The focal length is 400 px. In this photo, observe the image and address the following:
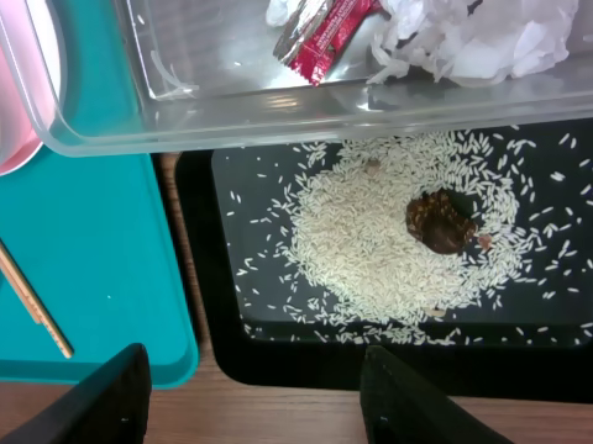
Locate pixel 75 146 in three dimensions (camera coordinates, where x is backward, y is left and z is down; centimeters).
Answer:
(-18.0, 10.5, -3.6)

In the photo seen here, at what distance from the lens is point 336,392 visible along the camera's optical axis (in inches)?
13.57

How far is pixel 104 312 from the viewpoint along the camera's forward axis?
0.34 metres

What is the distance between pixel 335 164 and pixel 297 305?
115mm

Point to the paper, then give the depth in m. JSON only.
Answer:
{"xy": [468, 36], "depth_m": 0.154}

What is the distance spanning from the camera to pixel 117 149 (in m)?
0.17

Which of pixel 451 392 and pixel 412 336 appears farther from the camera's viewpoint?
pixel 412 336

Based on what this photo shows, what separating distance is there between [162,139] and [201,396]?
0.28m

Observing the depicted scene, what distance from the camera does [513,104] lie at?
16.2cm

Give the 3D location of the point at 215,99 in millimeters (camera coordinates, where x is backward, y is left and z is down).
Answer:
(-257, 53, -80)

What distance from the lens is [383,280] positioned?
11.47 inches

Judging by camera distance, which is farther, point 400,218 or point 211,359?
point 211,359

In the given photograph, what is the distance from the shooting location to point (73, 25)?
0.25 meters

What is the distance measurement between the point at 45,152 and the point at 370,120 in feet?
0.85

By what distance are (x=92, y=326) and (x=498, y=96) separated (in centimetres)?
35.9

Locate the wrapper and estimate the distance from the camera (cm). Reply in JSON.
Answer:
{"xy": [325, 28], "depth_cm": 20.4}

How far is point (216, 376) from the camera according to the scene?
1.173 feet

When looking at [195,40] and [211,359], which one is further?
[211,359]

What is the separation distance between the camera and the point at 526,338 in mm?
299
